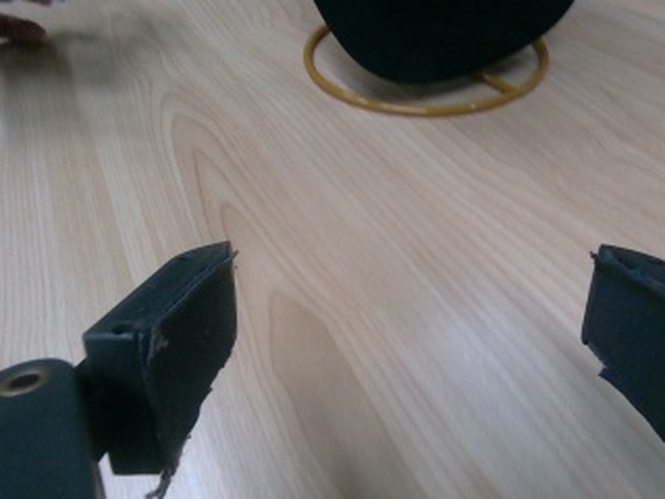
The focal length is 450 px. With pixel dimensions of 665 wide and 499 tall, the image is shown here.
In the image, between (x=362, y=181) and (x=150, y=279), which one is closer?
(x=150, y=279)

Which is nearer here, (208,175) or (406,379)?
(406,379)

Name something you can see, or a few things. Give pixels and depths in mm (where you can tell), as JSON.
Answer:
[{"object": "ring", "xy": [424, 98]}, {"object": "cap", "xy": [439, 32], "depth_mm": 237}]

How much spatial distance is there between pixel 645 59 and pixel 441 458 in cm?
28.8

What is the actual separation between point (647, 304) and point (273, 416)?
10.8cm

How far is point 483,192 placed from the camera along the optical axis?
202 millimetres

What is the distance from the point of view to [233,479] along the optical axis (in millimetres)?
131

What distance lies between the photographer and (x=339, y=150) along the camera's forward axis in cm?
23.0

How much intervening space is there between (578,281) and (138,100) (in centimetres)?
25.8

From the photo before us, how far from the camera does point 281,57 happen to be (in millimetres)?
305

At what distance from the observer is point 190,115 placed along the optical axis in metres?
0.262

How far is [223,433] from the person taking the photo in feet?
0.458

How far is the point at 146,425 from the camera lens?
6.9 centimetres

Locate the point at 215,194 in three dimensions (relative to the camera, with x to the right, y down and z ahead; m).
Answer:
(-0.054, -0.026, 0.214)

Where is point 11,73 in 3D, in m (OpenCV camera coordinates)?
(-0.209, -0.115, 0.309)

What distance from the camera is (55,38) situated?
1.129 ft

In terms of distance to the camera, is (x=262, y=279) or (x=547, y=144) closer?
(x=262, y=279)

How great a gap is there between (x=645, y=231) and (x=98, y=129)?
10.93 inches
